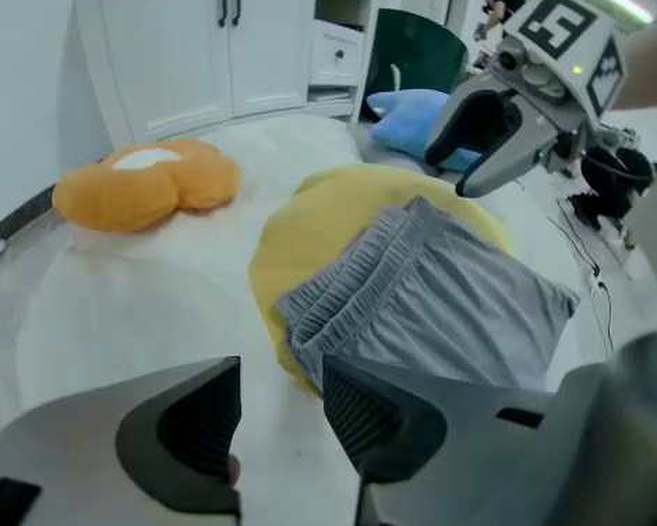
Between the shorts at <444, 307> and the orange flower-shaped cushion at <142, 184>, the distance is 33.8 cm.
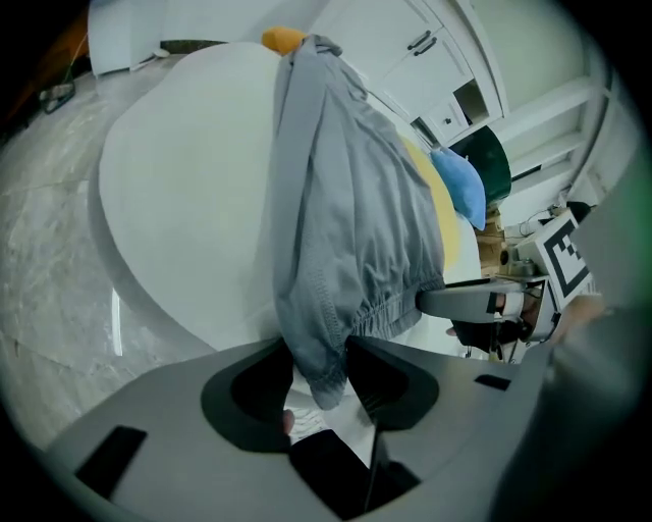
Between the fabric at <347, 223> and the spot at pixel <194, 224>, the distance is 10.6 cm.
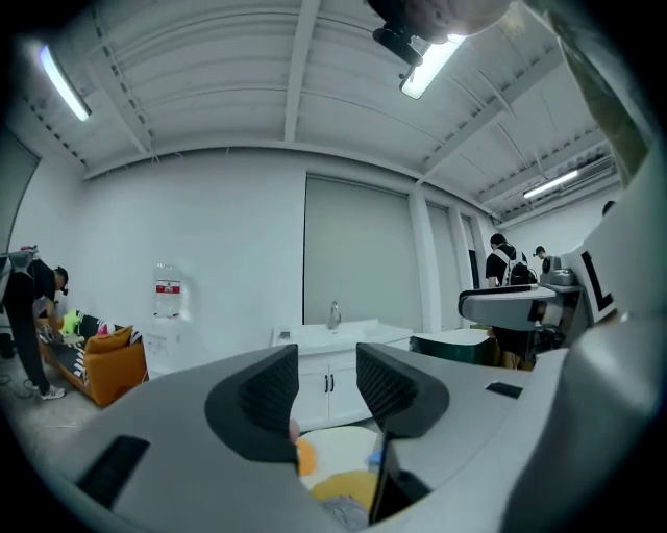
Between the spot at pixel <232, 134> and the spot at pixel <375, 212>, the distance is 202.7 cm.
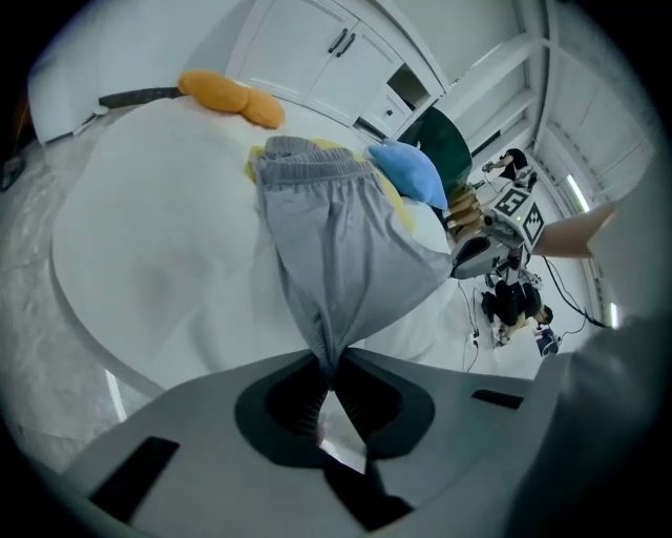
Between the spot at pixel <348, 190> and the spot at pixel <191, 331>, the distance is 27.1 cm.
